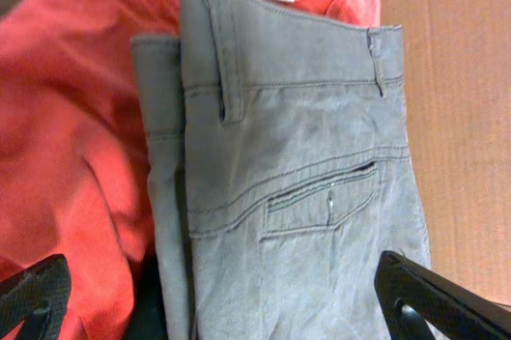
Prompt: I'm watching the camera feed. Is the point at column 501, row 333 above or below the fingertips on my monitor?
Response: below

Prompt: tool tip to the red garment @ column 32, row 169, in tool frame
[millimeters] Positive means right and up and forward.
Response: (-66, 24, 27)

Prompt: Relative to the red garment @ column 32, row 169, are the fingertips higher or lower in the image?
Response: lower

